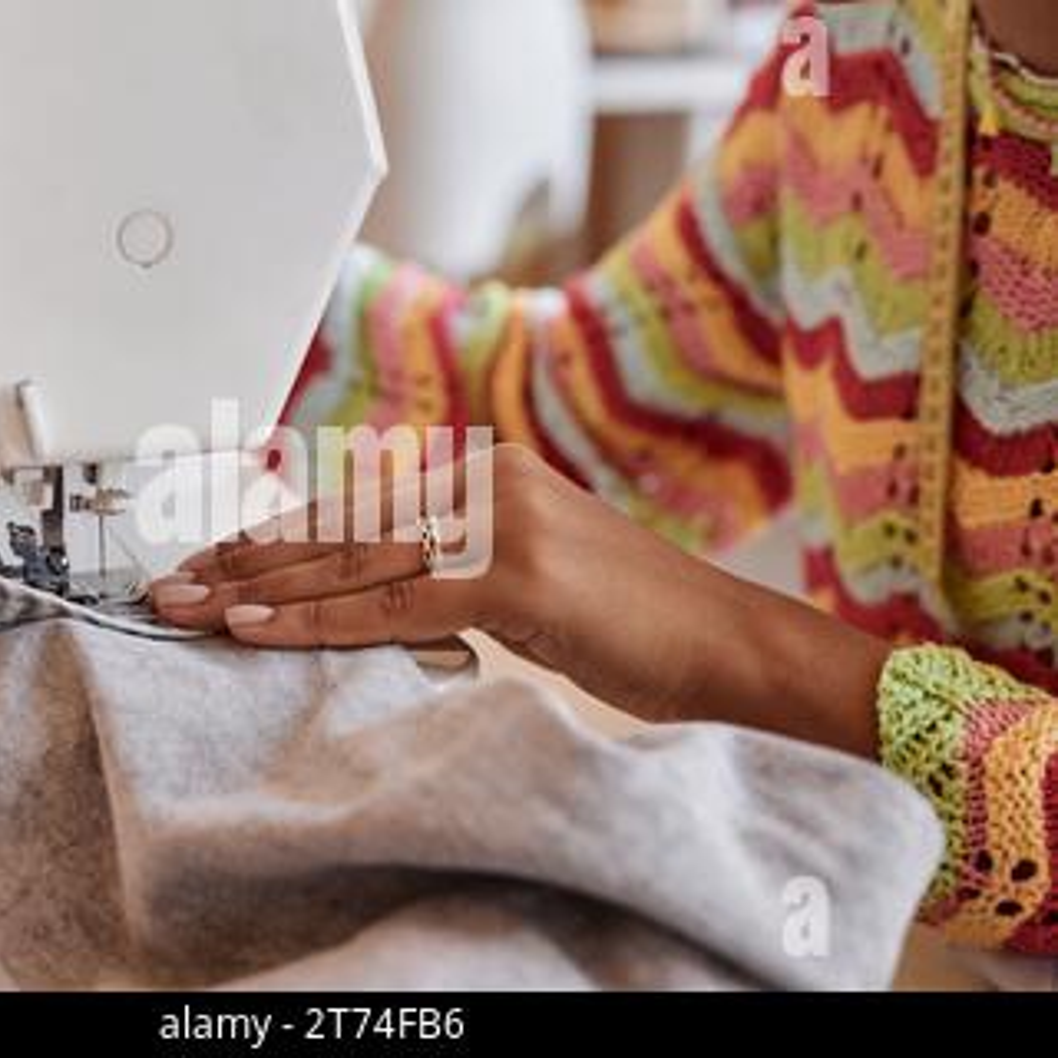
closer one? the green knit cuff @ column 937, row 732 / pixel column 894, row 841
pixel column 894, row 841
What's the depth of pixel column 398, row 567 in this frame?
roughly 98.6 centimeters
Guess how far pixel column 4, row 229 is from the lens.
roughly 92.2 centimeters
